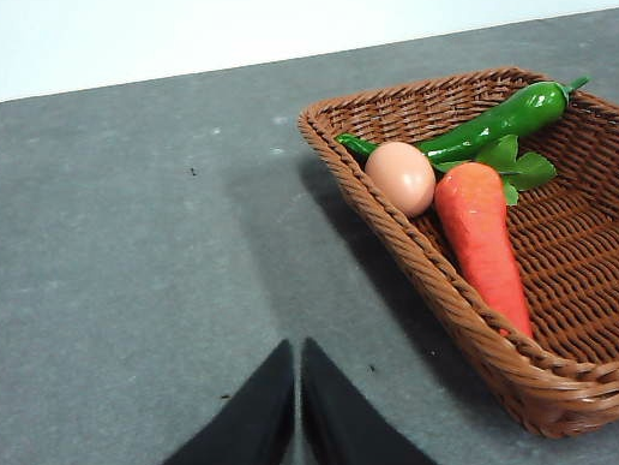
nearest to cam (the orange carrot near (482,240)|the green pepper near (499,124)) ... The orange carrot.
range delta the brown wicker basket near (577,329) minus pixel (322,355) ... 6.6 in.
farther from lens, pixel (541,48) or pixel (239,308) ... Pixel (541,48).
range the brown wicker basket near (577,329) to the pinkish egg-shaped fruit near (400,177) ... 5.2 in.
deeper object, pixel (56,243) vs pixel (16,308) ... Pixel (56,243).
